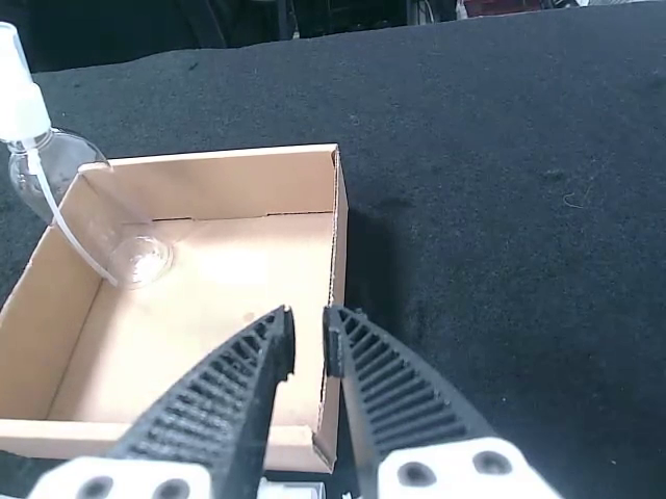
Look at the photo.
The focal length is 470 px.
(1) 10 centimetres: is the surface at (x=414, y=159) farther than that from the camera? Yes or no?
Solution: yes
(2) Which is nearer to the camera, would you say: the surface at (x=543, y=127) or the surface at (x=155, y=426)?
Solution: the surface at (x=155, y=426)
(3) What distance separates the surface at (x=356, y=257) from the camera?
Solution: 27.2 centimetres
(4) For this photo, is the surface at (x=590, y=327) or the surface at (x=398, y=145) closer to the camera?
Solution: the surface at (x=590, y=327)
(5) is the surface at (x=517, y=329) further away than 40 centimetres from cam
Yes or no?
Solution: no
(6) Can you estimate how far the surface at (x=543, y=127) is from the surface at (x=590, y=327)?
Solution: 13.9 centimetres
